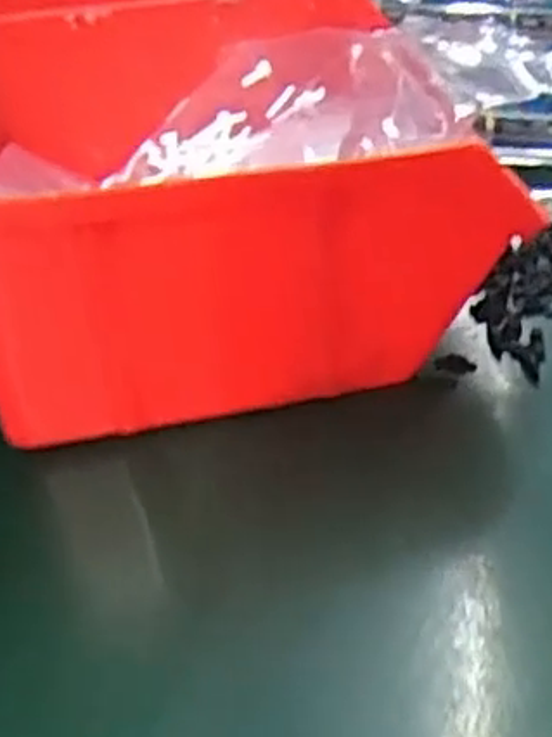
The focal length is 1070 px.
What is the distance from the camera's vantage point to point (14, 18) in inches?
11.91

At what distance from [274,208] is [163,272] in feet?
0.088

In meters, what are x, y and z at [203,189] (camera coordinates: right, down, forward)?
(-0.014, -0.034, 0.212)

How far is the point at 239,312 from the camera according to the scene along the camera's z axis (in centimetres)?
23.5

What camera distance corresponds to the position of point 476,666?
0.194 m

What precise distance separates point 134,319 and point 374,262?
0.053m

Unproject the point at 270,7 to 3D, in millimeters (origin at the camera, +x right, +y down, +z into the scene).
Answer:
(-1, -103, 315)

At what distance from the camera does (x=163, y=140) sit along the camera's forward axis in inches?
11.58

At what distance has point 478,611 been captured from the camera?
0.669ft

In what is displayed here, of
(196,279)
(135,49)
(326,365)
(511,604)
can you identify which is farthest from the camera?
(135,49)

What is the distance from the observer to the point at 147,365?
240mm

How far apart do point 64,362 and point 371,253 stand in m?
0.071

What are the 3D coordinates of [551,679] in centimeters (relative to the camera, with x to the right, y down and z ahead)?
(5.1, 5.8, 19.0)

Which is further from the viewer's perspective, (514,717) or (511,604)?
(511,604)

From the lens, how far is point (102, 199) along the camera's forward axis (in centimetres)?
21.1

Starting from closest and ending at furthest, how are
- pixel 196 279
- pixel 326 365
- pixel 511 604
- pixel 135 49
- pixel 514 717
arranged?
pixel 514 717
pixel 511 604
pixel 196 279
pixel 326 365
pixel 135 49

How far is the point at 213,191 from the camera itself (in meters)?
0.212

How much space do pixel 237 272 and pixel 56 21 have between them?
0.118m

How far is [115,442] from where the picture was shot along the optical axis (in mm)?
253

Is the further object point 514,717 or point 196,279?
point 196,279

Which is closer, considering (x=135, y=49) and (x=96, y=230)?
(x=96, y=230)

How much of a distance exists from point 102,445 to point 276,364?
0.045m

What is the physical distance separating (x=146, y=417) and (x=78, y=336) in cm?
2.7
